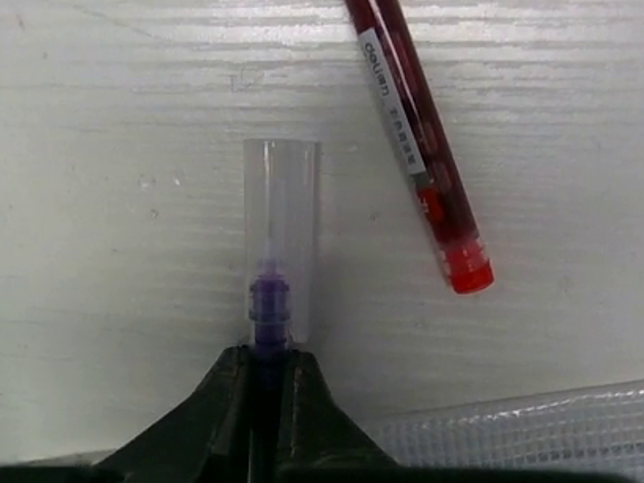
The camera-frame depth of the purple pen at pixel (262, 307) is 13.8 cm.
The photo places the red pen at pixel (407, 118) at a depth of 13.0 cm.
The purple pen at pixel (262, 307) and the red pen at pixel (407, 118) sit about 5.1 cm from each other.
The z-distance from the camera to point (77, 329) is 15.0 cm.
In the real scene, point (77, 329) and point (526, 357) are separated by 10.9 cm, point to point.
